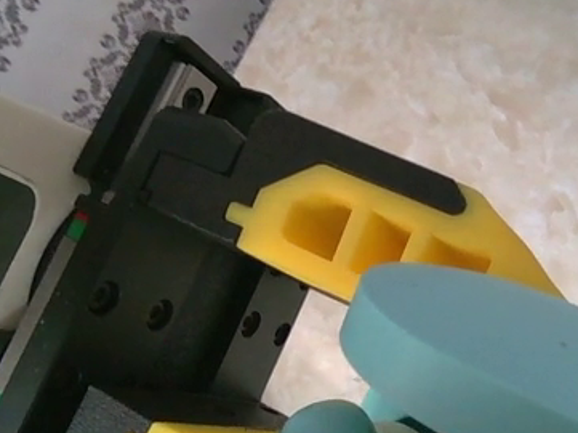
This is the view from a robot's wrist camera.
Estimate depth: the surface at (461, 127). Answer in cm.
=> It's 45.7 centimetres away.
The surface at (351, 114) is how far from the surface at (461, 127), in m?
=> It comes to 0.109 metres.
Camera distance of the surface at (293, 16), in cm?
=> Its depth is about 61.3 centimetres.
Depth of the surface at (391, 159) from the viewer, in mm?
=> The camera is 106 millimetres from the surface at (391, 159).
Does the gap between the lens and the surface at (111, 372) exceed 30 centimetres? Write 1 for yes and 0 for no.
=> 0
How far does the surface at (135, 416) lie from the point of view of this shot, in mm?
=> It's about 107 millimetres away.
